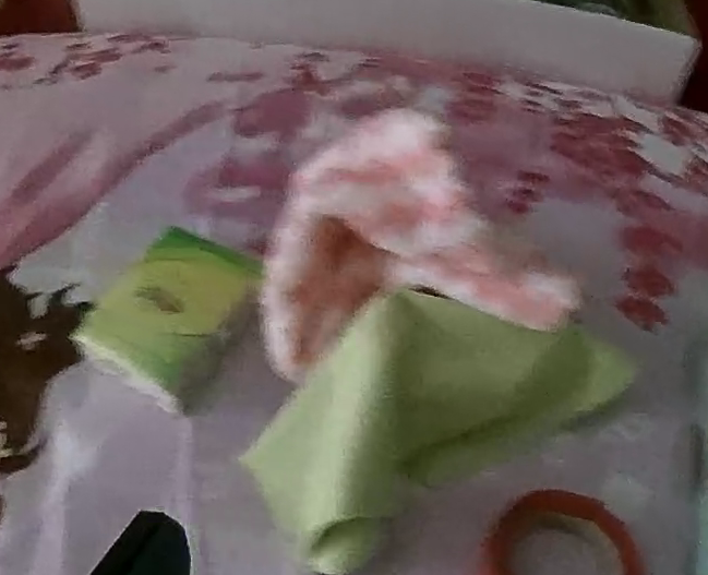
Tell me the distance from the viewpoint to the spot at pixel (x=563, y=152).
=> about 33.5 centimeters
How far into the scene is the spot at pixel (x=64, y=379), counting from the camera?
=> about 24.8 centimeters
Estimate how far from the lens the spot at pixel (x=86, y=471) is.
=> about 22.6 centimeters
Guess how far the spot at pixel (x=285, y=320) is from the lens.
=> about 23.1 centimeters
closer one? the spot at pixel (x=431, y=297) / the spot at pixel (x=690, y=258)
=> the spot at pixel (x=431, y=297)
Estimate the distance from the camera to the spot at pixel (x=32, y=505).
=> about 21.7 centimeters
